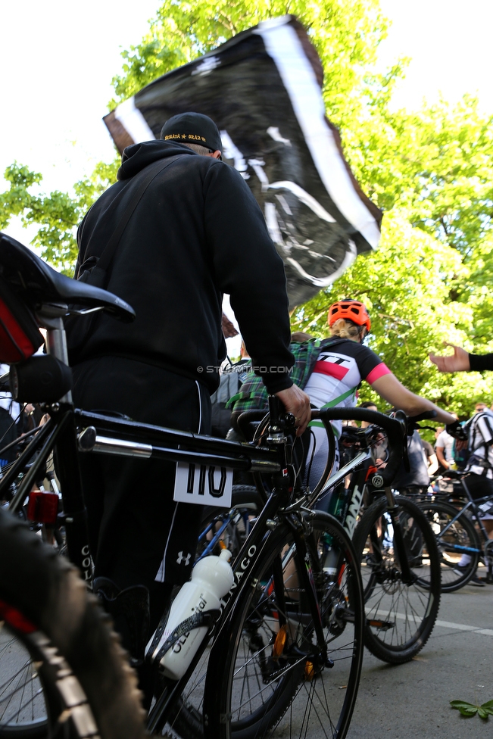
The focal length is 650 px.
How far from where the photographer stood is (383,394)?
12.8 ft

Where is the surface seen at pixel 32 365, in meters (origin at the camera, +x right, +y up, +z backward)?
(-0.44, 0.01, -1.36)

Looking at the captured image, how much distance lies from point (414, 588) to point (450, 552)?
332 cm

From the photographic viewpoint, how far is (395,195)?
14.3 meters

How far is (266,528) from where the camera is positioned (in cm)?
210

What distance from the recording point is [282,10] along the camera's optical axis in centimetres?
1316

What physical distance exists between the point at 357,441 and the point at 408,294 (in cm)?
1120

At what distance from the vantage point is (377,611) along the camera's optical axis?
11.8 feet

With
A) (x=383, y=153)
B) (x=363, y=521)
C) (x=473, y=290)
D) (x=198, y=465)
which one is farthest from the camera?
(x=473, y=290)

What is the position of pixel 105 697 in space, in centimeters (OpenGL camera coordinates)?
(-20, -46, -92)

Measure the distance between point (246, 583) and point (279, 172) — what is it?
4.26 metres

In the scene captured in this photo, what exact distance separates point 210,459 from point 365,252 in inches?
151

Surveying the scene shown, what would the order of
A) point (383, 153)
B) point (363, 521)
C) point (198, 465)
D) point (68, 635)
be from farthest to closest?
point (383, 153)
point (363, 521)
point (198, 465)
point (68, 635)

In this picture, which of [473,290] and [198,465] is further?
[473,290]

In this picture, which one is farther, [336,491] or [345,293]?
[345,293]

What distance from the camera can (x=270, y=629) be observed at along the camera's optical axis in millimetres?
2191

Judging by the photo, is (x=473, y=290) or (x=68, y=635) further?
(x=473, y=290)

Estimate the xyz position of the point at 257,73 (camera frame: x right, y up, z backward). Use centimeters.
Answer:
(8, 231, -511)

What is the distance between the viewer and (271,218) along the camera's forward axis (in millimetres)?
5473

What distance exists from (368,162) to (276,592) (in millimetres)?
12699

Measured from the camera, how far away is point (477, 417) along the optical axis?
24.6 feet

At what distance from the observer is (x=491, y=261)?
16516 mm

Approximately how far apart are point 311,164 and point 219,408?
2126mm
